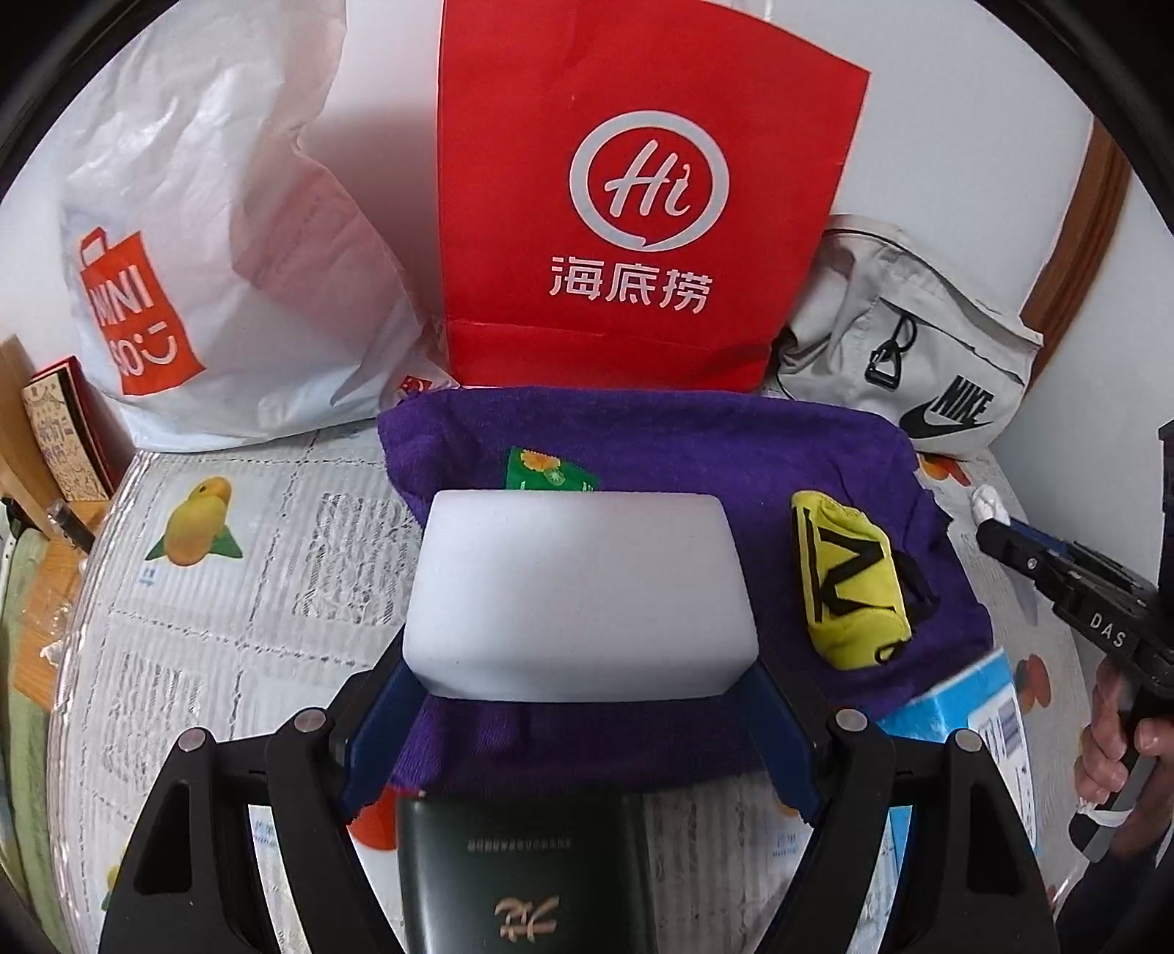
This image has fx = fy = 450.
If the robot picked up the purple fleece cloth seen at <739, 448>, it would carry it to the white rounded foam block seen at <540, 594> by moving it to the left in the frame.
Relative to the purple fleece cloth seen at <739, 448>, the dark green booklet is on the left in the image.
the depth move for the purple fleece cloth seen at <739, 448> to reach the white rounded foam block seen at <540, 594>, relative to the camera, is closer
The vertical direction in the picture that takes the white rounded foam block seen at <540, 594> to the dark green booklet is down.
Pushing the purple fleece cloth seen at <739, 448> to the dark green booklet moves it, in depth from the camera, closer
